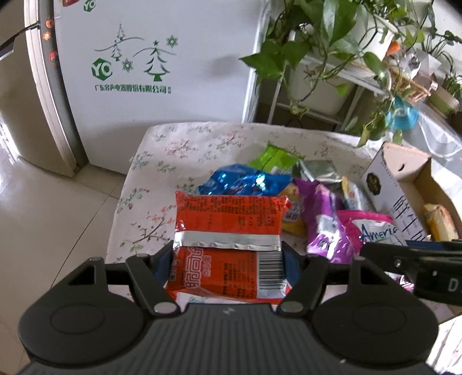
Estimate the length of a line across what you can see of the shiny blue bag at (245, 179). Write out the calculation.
True size ~ 8.4 cm
Edges: (209, 179), (290, 181)
Size in pixels = sqrt((290 - 209)**2 + (181 - 179)**2) = 81 px
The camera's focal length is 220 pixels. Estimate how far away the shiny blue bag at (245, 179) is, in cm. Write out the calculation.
Depth = focal length * true size / size in pixels = 220 * 8.4 / 81 = 22.8 cm
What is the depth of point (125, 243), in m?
0.22
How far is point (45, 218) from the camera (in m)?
0.51
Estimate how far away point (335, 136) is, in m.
0.44
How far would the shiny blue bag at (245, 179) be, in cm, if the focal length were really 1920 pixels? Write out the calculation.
Depth = focal length * true size / size in pixels = 1920 * 8.4 / 81 = 199.1 cm
